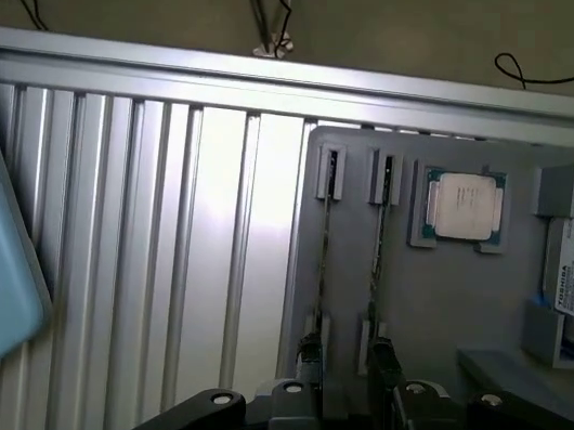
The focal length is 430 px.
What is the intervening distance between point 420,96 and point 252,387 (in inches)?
9.15

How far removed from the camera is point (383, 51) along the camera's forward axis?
110.3 centimetres

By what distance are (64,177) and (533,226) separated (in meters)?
0.321

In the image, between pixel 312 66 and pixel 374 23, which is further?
pixel 374 23

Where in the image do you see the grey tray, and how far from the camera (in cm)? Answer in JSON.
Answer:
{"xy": [440, 318], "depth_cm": 28.3}

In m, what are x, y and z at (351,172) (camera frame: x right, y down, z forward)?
(0.043, -0.028, 0.284)

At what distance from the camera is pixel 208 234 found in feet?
0.969

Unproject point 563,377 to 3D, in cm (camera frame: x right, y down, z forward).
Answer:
(19.5, 11.4, 28.4)

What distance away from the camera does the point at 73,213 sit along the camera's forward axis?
301 millimetres

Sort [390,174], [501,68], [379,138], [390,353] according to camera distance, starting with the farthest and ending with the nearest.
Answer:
[501,68] → [379,138] → [390,174] → [390,353]

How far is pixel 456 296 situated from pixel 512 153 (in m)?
0.105

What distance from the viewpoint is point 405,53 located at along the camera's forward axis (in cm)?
110.2

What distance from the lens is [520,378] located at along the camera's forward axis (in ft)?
0.782

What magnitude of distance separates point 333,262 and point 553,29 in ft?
3.871

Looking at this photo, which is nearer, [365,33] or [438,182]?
[438,182]

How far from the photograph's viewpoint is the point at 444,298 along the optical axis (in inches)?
11.15

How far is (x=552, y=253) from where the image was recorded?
0.876 feet

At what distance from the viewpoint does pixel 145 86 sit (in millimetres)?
294
